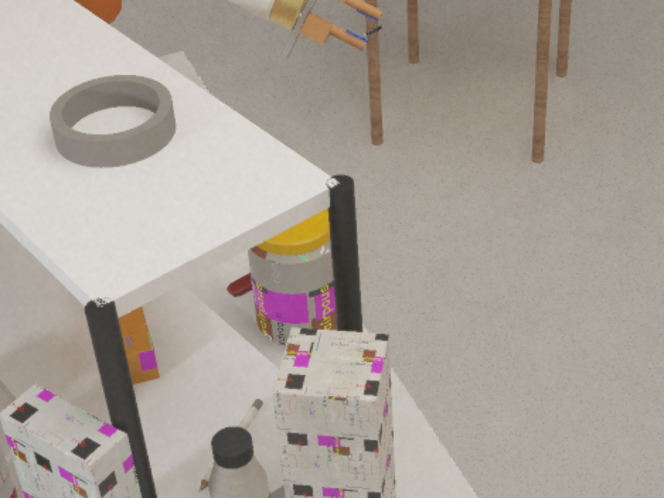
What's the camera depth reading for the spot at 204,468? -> about 108.0 centimetres
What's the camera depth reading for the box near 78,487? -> about 89.6 centimetres
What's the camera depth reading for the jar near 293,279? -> about 115.3 centimetres
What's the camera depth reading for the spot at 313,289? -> about 116.5 centimetres
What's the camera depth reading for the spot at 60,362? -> about 119.2 centimetres
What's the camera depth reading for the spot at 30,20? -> about 115.3 centimetres
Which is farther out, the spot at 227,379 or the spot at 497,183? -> the spot at 497,183
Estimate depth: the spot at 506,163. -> about 295.5 centimetres
